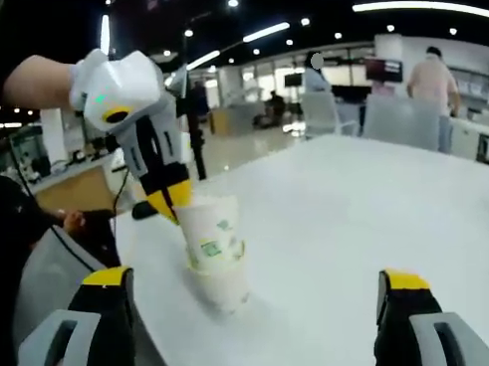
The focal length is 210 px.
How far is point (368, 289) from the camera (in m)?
0.244
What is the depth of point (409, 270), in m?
0.253
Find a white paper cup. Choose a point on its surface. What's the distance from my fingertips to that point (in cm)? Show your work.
Where the fingertips would meet: pixel (271, 266), depth: about 12.8 cm
White paper cup: pixel (208, 220), depth: about 19.0 cm
Forward = object depth - fingertip depth = 19.0 - 12.8 = 6.2 cm
Right of the fingertips: about -5.3 cm
Down from the fingertips: about -1.8 cm
Total distance = sqrt(forward^2 + right^2 + down^2) = sqrt(6.2^2 + (-5.3)^2 + (-1.8)^2) = 8.4 cm
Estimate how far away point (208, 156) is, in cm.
404.8
